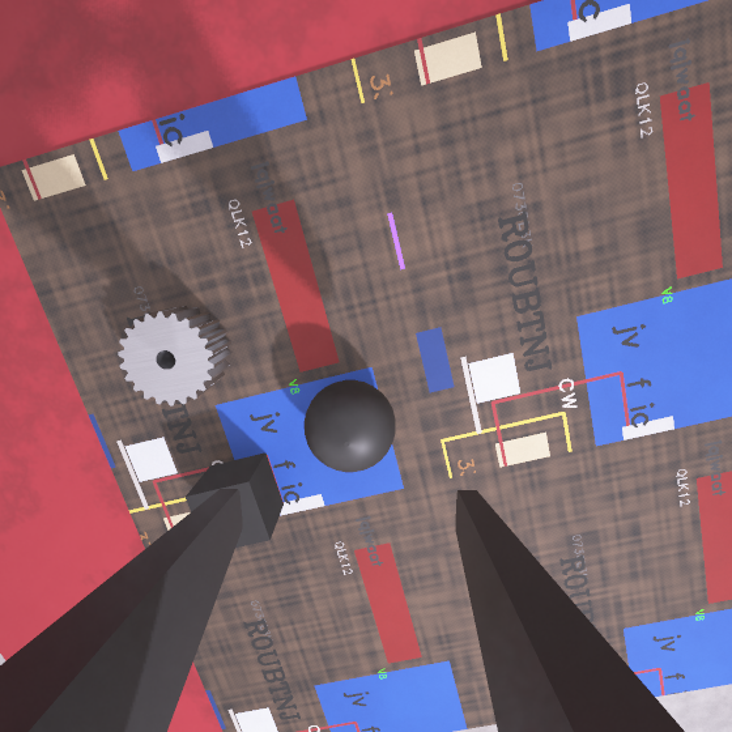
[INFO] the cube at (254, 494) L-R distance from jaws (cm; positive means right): -4.4
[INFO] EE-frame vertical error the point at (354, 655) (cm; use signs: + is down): 14.0
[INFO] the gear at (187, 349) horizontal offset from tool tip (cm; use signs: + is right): -6.9
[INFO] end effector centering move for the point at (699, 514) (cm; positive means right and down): [17.0, 4.9]
